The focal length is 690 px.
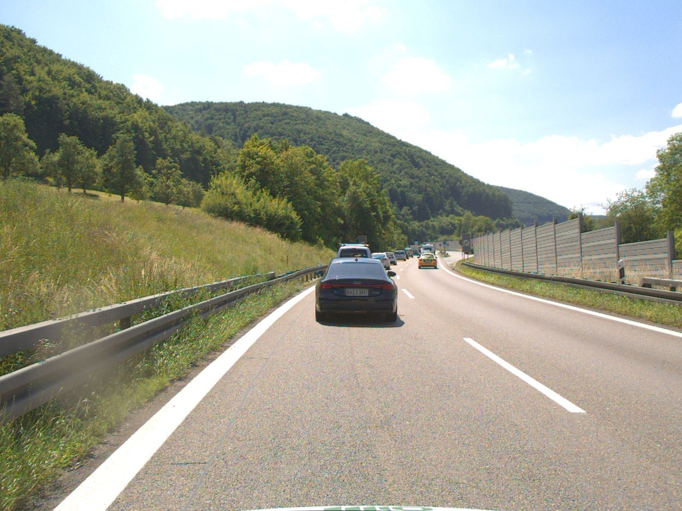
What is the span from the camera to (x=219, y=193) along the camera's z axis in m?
73.9

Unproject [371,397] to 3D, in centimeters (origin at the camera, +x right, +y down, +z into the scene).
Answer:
(33, 145, 738)

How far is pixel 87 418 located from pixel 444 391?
383 cm

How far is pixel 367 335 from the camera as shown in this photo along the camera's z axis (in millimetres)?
13026

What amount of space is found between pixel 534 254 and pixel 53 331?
34176mm

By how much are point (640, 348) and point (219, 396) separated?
7590 mm

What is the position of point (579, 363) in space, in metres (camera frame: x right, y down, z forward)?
(3.46, 1.49, 9.98)

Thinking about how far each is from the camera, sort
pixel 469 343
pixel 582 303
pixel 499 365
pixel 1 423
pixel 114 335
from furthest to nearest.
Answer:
pixel 582 303 > pixel 469 343 > pixel 499 365 > pixel 114 335 > pixel 1 423

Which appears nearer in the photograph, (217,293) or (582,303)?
(217,293)

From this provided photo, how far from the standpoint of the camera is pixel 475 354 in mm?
10610

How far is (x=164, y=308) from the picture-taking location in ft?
31.3

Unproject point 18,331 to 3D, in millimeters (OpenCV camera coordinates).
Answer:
(-2569, 581, 5492)

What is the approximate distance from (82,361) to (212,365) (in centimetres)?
335

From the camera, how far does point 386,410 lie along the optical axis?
677 centimetres

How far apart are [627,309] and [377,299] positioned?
7.39 m

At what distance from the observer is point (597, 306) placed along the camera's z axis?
19.9 meters

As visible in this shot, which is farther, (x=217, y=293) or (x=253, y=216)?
(x=253, y=216)

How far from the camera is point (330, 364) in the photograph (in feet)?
31.1

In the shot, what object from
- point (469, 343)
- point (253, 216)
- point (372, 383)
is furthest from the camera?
point (253, 216)

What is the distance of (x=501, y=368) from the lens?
9.35 meters

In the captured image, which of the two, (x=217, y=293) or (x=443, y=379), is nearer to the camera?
(x=443, y=379)

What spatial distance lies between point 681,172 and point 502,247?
4200cm

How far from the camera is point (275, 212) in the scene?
7858 centimetres
